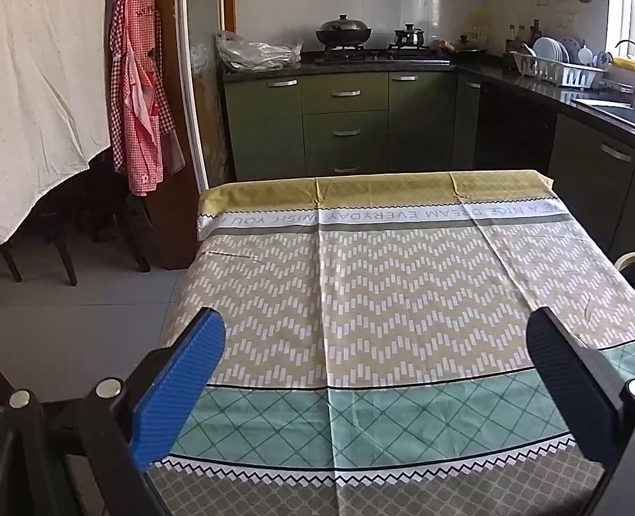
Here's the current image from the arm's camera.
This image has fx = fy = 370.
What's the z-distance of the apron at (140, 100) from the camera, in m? 1.140
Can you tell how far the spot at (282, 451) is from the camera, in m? 0.283
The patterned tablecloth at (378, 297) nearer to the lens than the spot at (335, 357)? Nope
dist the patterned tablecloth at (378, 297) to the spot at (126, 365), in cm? 122.4
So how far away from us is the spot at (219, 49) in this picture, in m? 1.583
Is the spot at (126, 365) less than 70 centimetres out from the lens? Nope
